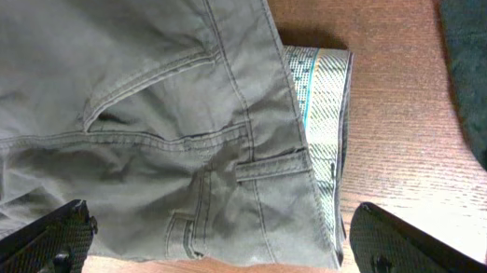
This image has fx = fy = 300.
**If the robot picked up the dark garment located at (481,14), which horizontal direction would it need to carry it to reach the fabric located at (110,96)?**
left

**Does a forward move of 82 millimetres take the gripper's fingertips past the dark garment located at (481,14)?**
no

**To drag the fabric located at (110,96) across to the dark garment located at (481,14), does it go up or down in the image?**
up

